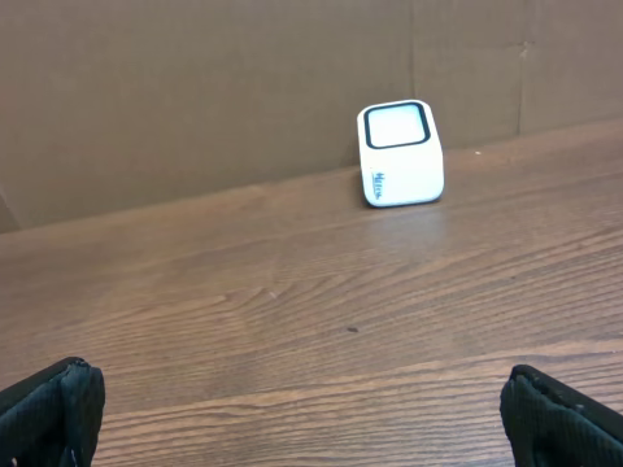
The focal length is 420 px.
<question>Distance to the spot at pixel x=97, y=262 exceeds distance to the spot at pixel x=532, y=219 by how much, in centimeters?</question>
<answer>8.5 cm.</answer>
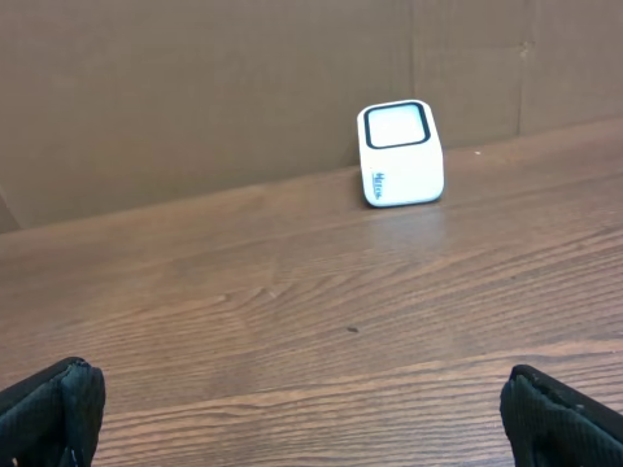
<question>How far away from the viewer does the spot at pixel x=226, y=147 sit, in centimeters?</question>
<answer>62.9 cm.</answer>
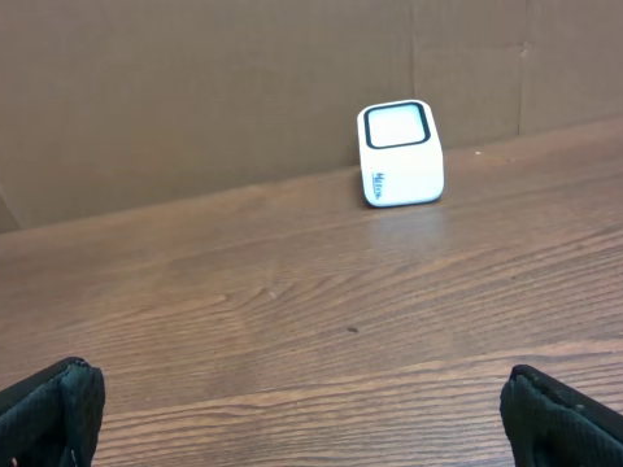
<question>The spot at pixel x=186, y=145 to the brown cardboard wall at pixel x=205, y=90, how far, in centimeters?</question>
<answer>9.1 cm.</answer>
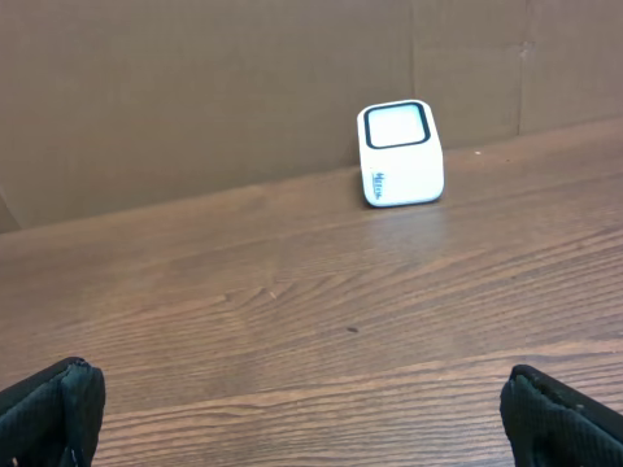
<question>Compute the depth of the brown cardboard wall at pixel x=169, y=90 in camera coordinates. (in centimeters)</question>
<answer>58.6 cm.</answer>
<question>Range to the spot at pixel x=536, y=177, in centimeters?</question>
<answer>50.4 cm.</answer>
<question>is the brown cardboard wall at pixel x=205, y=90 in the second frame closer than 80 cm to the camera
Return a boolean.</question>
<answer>True</answer>
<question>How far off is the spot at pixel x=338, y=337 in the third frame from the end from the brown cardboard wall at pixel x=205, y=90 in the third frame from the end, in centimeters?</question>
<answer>41.3 cm.</answer>
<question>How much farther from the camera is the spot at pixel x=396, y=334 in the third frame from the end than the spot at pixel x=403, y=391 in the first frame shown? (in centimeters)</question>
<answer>4.5 cm.</answer>
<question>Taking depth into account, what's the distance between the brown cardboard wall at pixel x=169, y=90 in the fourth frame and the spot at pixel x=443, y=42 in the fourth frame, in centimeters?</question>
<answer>37.7 cm.</answer>
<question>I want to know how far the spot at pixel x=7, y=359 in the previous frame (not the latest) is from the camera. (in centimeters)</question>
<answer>38.4 cm.</answer>
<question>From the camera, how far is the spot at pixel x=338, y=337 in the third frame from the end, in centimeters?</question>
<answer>33.9 cm.</answer>
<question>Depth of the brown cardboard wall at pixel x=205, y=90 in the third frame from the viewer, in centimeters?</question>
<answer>58.6 cm.</answer>
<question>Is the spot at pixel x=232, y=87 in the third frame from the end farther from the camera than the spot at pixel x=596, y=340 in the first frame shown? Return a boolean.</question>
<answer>True</answer>
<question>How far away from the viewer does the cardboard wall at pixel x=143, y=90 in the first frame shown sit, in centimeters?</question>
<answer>58.7 cm.</answer>
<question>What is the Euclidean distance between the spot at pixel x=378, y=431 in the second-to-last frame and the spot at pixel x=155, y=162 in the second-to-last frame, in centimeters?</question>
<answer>52.8 cm.</answer>
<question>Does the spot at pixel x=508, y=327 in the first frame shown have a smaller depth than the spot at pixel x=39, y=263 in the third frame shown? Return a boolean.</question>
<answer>True</answer>
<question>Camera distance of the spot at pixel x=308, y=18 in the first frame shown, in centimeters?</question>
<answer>53.7 cm.</answer>
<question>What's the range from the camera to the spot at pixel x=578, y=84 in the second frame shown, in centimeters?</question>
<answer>58.8 cm.</answer>
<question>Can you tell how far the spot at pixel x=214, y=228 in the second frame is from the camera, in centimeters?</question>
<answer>53.5 cm.</answer>
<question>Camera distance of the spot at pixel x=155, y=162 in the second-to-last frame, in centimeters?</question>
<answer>64.4 cm.</answer>
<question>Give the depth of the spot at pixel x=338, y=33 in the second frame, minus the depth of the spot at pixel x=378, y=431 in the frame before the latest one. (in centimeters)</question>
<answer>28.2 cm.</answer>
